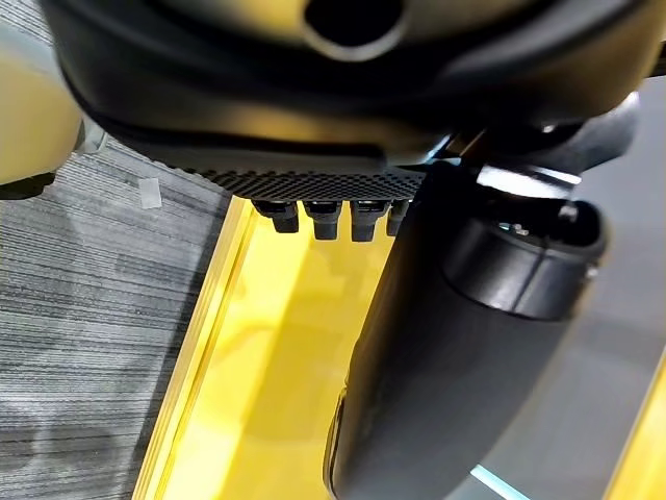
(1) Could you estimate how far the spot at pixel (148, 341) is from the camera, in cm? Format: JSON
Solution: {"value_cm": 49.8}
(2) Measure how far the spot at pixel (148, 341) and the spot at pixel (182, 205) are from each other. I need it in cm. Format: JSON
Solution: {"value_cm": 22.0}
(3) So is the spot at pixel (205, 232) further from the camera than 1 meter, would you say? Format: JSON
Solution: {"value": false}
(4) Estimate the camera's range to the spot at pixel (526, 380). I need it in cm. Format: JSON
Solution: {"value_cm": 5.6}
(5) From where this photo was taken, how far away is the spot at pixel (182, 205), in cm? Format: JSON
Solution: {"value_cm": 48.5}
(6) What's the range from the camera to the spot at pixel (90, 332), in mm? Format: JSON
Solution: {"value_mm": 445}
